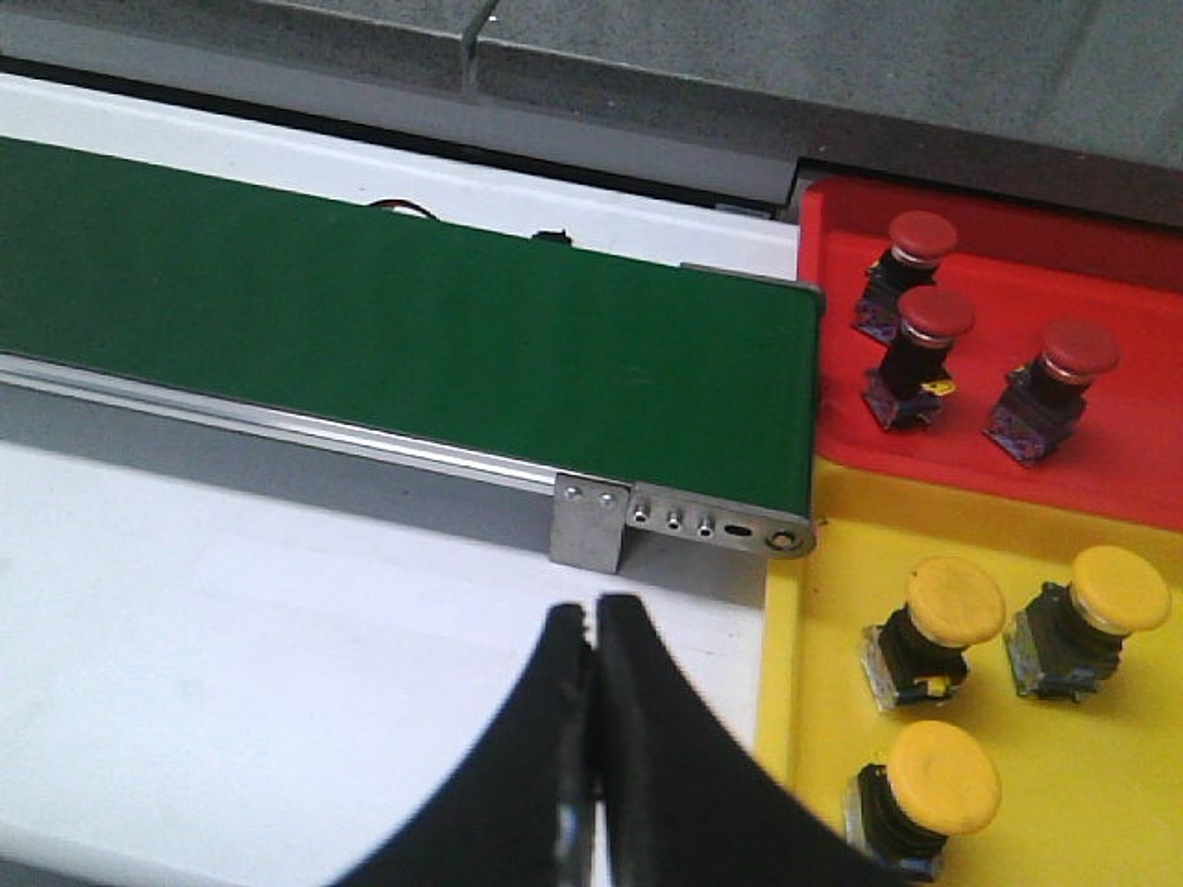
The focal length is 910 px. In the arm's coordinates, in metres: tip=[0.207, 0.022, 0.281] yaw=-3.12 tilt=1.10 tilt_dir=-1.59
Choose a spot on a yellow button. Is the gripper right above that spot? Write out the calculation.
Yellow button: at (943, 777)
Spot straight below the gripper: below the image
Offset right in the image: about 0.126 m
Offset up in the image: about 0.064 m
Image right, in the arm's axes = (cos(yaw), sin(yaw)) = (cos(-3.12), sin(-3.12)) = (-1.000, -0.022)
Image up, in the arm's axes = (-sin(yaw), cos(yaw)) = (0.022, -1.000)
Move = offset right * image right + offset up * image up = 0.126 * (-1.000, -0.022) + 0.064 * (0.022, -1.000) = (-0.125, -0.067) m
Goal = tip + move = (0.207, 0.022) + (-0.125, -0.067) = (0.082, -0.045) m
Length of the move = sqrt((-0.125)^2 + (-0.067)^2) = 0.142 m
Lined up (within 0.02 m)? 0.142 >= 0.02, so no
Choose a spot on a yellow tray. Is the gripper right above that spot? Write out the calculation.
Yellow tray: at (1091, 814)
Spot straight below the gripper: below the image
Offset right in the image: about 0.219 m
Offset up in the image: about 0.080 m
Image right, in the arm's axes = (cos(yaw), sin(yaw)) = (cos(-3.12), sin(-3.12)) = (-1.000, -0.022)
Image up, in the arm's axes = (-sin(yaw), cos(yaw)) = (0.022, -1.000)
Move = offset right * image right + offset up * image up = 0.219 * (-1.000, -0.022) + 0.080 * (0.022, -1.000) = (-0.217, -0.085) m
Goal = tip + move = (0.207, 0.022) + (-0.217, -0.085) = (-0.010, -0.063) m
Length of the move = sqrt((-0.217)^2 + (-0.085)^2) = 0.233 m
Lined up (within 0.02 m)? 0.233 >= 0.02, so no
